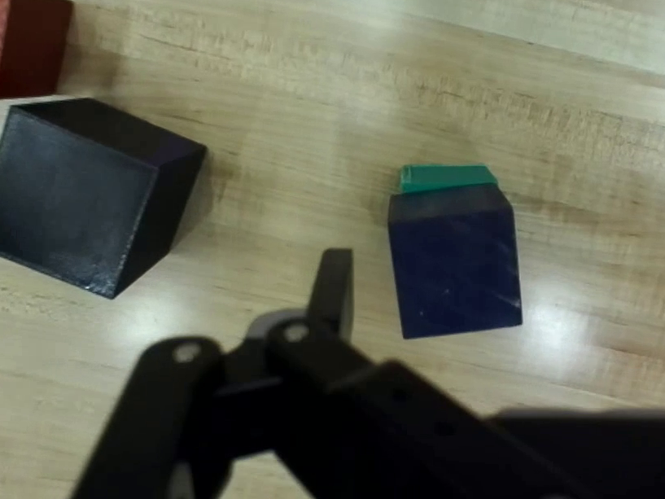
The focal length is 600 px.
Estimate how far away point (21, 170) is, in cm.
25.3
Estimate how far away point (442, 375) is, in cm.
35.1
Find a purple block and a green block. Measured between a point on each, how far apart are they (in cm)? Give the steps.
Purple block: at (456, 271), depth ≈ 23.0 cm
Green block: at (448, 176), depth ≈ 29.9 cm
Gap across the image ≈ 4.0 cm
Depth gap = 29.9 − 23.0 = 6.9 cm
Total distance = √(gap across the image² + depth gap²) = √(4.0² + 6.9²) = 8.0 cm
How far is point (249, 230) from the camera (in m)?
0.330
